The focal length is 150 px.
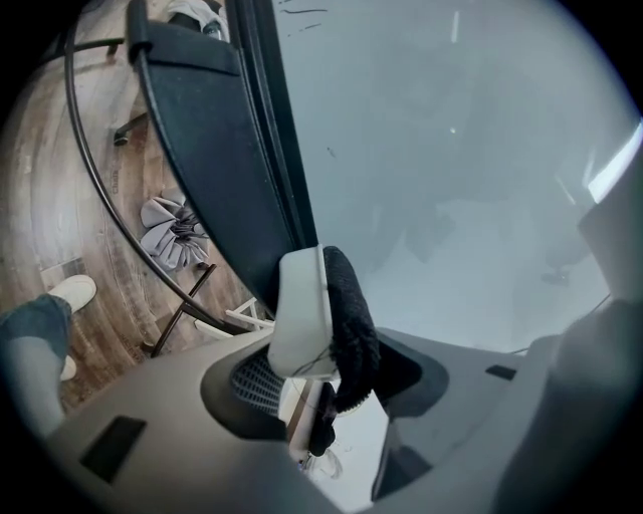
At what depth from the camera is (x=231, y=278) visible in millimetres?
1007

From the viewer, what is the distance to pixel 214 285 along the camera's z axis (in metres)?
0.860

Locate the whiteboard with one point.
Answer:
[451, 152]

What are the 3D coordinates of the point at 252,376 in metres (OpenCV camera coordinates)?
(-0.035, 0.060, 0.059)

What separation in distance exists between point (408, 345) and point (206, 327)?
978mm

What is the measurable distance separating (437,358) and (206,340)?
1193 millimetres

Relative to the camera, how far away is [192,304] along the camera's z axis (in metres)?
0.367

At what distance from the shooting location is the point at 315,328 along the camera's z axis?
72 millimetres

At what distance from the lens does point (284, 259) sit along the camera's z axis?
96 millimetres

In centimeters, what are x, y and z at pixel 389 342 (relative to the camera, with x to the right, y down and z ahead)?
(3.7, 4.9, 7.4)

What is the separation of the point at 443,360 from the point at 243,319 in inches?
45.43

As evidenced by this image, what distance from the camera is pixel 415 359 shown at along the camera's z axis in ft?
0.179

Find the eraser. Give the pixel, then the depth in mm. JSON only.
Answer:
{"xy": [319, 313], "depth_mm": 75}

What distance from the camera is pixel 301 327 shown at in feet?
0.240

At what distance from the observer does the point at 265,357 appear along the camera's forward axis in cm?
7.0
